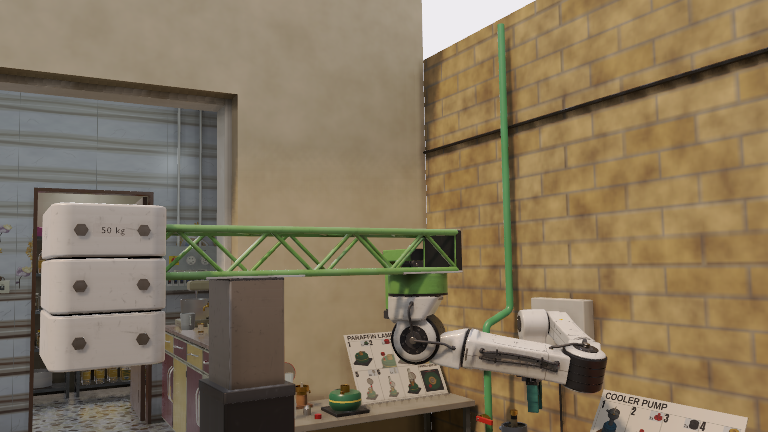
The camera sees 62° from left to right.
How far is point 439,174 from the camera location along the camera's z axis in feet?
9.59

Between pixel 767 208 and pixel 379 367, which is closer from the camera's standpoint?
pixel 767 208

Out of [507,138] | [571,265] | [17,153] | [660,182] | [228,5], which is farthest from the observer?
[17,153]

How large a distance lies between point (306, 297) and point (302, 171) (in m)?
0.53

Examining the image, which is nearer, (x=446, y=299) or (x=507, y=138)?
(x=507, y=138)

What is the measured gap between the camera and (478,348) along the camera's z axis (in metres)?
1.43

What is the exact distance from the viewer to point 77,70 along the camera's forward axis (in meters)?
2.32

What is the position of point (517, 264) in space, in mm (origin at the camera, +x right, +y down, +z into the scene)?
(509, 185, 2443)

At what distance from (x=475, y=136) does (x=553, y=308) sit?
820mm

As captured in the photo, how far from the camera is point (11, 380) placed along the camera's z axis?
5.22 metres

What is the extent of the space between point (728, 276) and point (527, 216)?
0.81 m

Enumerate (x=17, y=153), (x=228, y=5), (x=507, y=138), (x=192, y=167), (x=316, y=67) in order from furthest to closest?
(x=192, y=167) > (x=17, y=153) > (x=316, y=67) > (x=228, y=5) > (x=507, y=138)

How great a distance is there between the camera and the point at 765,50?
161.5cm

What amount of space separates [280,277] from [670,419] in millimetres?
1094

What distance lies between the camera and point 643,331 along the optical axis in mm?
1938

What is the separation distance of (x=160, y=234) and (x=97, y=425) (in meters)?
5.40

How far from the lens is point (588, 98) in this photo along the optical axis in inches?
84.62

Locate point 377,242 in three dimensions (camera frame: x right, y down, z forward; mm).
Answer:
(-29, 119, 2869)

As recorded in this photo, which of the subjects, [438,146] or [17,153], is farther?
[17,153]

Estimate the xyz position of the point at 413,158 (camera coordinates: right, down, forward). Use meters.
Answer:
(0.138, -0.269, 2.995)

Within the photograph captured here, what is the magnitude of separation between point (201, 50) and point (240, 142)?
39.1 centimetres

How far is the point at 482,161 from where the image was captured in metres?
2.65

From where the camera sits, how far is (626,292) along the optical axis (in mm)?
1996
